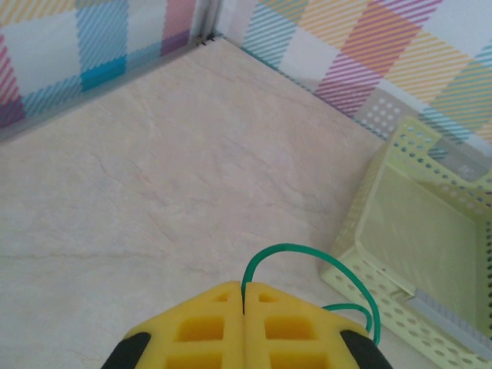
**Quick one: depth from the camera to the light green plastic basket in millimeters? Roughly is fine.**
416

